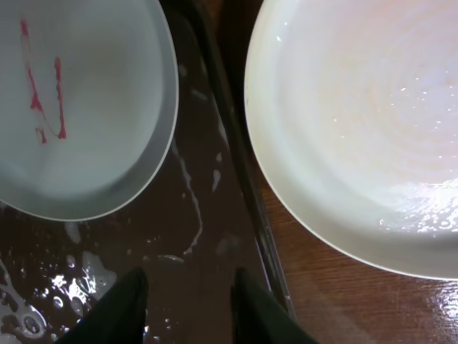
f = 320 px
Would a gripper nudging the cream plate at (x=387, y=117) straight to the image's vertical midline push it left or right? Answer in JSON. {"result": "left"}
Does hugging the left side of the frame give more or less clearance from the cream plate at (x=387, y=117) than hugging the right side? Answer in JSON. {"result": "more"}
